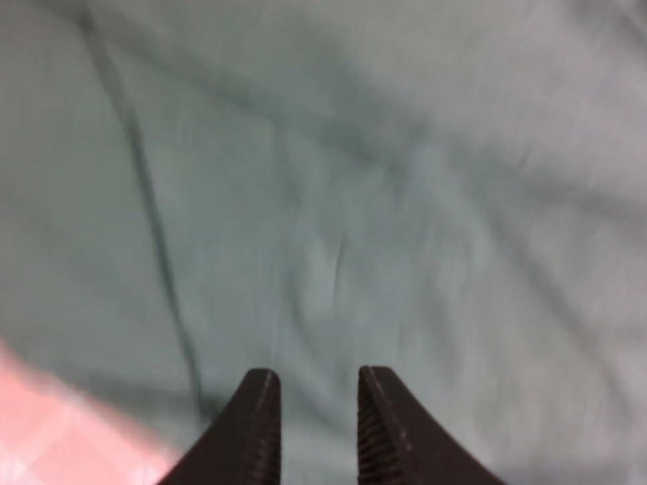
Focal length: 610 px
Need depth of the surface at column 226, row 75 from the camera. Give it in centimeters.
34.8
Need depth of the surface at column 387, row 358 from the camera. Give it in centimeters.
30.8
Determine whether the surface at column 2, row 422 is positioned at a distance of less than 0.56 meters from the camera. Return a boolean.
true
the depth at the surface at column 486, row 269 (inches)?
12.8
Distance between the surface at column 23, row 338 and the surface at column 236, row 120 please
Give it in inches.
6.2
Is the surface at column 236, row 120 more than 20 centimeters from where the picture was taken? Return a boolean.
true
